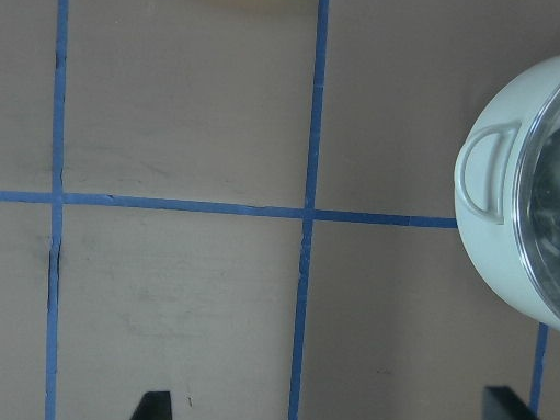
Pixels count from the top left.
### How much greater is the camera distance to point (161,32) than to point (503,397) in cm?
34.1 cm

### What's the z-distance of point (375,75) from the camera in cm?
47.8 cm

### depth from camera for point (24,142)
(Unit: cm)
48.3 cm

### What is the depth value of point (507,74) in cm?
47.8 cm

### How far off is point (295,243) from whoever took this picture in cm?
49.0 cm

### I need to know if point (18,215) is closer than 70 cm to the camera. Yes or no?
Yes

